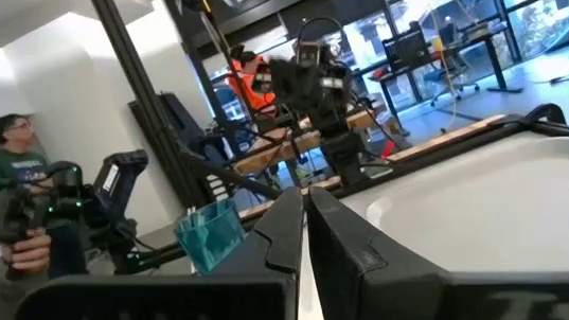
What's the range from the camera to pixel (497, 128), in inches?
about 30.2 in

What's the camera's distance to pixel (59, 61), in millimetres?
about 3969 mm

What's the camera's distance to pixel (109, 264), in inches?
about 35.2 in

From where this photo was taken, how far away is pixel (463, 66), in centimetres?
about 471.6 cm

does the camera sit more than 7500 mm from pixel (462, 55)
no

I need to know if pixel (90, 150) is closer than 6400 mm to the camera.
yes

